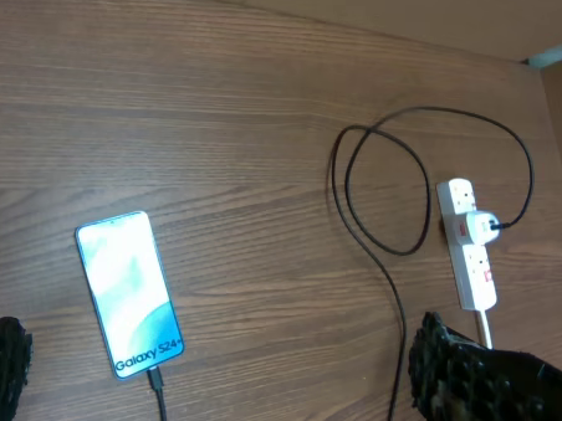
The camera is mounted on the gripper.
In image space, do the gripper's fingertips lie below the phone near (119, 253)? yes
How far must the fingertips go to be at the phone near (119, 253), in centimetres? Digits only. 34.2
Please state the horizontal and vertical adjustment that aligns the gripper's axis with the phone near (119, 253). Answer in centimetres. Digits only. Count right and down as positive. (-11.1, 16.3)
